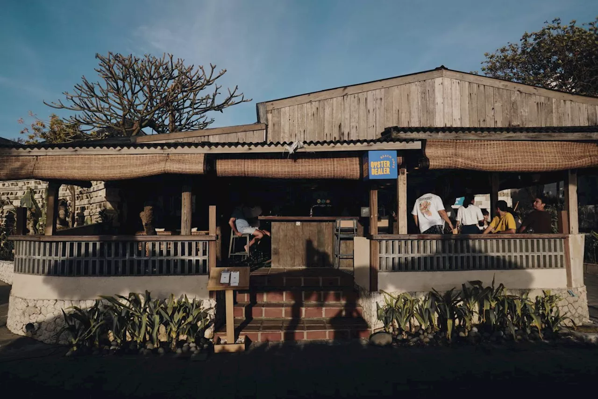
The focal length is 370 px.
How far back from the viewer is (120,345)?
532cm

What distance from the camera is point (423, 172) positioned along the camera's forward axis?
8.72 metres

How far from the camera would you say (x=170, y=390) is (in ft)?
13.3

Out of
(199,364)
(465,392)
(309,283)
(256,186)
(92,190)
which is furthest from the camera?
(92,190)

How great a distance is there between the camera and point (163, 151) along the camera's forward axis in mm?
6234

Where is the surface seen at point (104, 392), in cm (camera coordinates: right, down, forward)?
(-212, 211, 403)

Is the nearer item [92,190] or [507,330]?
[507,330]

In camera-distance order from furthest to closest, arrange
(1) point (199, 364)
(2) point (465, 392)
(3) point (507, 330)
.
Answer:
1. (3) point (507, 330)
2. (1) point (199, 364)
3. (2) point (465, 392)

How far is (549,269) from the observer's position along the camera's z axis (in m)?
6.35

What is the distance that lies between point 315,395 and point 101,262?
4.21m

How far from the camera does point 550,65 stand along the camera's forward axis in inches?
719

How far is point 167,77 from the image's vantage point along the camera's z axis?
21484 millimetres

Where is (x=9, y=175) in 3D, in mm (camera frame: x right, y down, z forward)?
(-4798, -395, 6113)

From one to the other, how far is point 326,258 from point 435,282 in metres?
3.28

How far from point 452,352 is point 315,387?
2.22 m

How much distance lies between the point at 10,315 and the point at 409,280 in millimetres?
6841

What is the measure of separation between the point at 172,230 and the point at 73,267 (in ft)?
11.1

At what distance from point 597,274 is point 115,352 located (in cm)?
1260

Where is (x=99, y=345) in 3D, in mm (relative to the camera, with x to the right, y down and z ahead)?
(-2904, 2127, 5363)

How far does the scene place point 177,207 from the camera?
1165 cm

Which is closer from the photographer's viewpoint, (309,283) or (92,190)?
(309,283)

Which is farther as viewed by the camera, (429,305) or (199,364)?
(429,305)

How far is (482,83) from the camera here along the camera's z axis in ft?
26.8
